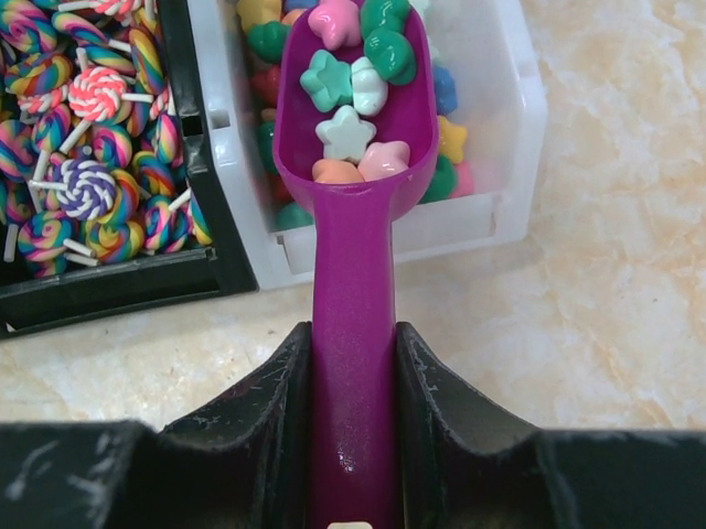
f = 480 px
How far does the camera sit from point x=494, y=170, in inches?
8.0 inches

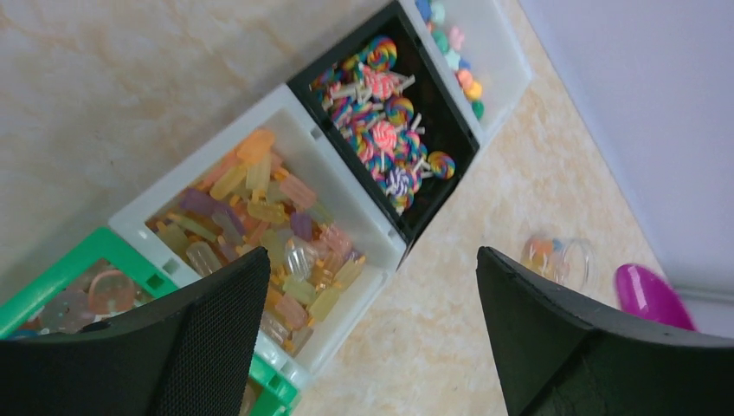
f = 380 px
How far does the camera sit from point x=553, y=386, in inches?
3.4 inches

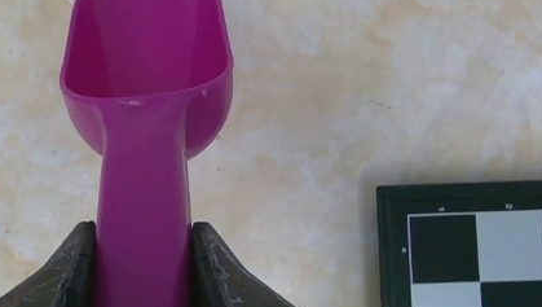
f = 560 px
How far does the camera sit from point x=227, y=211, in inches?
12.4 inches

